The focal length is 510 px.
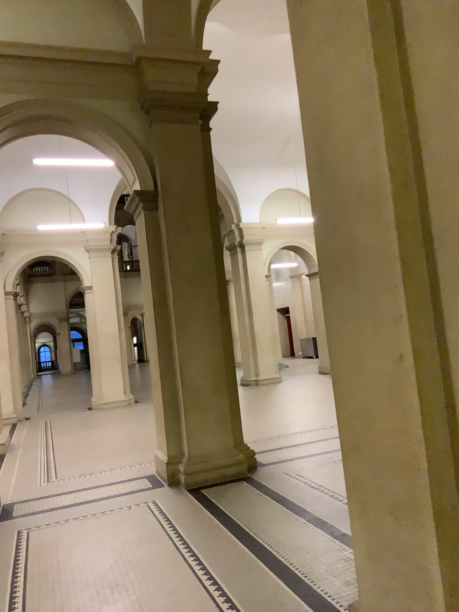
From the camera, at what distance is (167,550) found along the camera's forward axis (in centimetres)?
369

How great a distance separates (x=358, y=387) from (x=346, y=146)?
94cm

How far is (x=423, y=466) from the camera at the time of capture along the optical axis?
169 centimetres

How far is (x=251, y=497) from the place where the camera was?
15.1ft

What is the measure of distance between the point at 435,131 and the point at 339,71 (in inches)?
20.5

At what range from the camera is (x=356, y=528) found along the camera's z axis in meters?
2.09

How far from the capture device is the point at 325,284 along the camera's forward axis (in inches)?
84.0

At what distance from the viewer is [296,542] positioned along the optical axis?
3568mm

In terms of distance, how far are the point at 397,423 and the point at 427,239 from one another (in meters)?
0.65

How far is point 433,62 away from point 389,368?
1.03 metres

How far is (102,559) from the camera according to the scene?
3648 mm

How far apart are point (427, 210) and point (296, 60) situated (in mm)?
971

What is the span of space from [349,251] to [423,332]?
0.44 m

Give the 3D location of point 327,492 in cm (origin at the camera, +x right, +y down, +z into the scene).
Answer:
(88, 172, 453)

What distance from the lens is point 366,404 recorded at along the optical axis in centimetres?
196

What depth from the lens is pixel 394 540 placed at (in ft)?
6.07

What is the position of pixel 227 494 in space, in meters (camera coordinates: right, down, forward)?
(-0.01, 1.83, 4.76)

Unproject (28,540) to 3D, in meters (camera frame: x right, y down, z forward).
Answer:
(-1.65, 1.99, 4.20)
